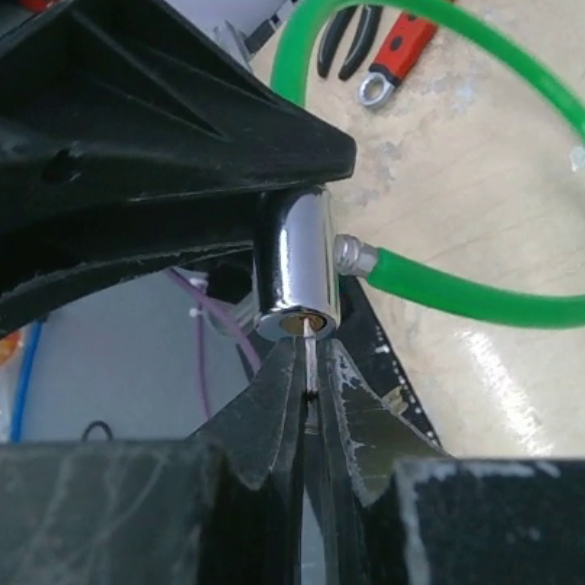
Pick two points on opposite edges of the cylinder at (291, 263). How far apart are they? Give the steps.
Physical size: about 2.0 cm
Edges: (255, 266), (333, 261)
Size in pixels = sqrt((333 - 255)^2 + (266 - 261)^2) = 78 px
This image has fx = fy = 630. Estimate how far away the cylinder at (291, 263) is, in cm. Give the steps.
Depth = focal length * physical size / size in pixels = 630 * 2.0 / 78 = 16.2 cm
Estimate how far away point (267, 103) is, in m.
0.171
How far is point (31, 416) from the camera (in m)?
0.738
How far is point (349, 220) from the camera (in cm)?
51.0
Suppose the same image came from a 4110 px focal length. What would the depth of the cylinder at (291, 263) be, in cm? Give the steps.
Depth = focal length * physical size / size in pixels = 4110 * 2.0 / 78 = 105.4 cm
